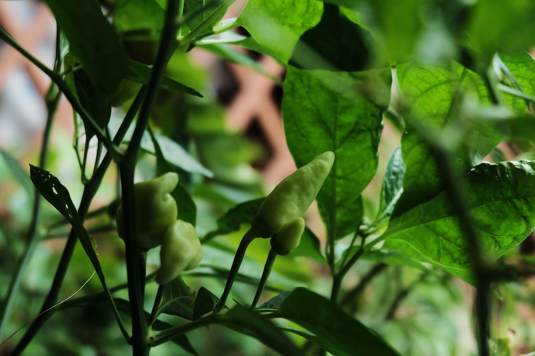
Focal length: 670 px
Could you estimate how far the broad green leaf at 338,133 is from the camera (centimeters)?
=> 29.9 centimeters, roughly.
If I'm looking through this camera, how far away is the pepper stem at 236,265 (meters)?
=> Estimated at 0.258 meters.
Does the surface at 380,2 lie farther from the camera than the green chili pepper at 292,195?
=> No.
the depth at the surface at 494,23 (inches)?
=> It's 7.5 inches away.
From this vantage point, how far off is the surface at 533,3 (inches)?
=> 7.4 inches from the camera.
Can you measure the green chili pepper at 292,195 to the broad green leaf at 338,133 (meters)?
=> That's roughly 0.054 meters.
